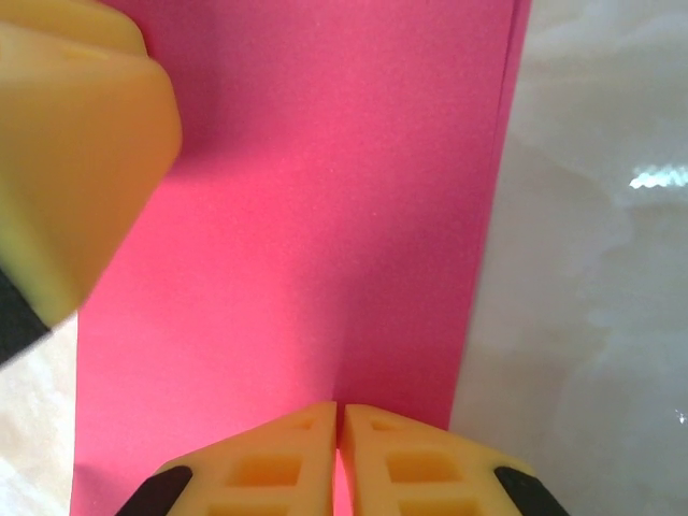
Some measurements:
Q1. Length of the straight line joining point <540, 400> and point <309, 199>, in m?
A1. 0.056 m

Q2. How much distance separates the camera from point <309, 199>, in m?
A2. 0.082 m

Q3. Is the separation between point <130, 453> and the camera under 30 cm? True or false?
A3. true

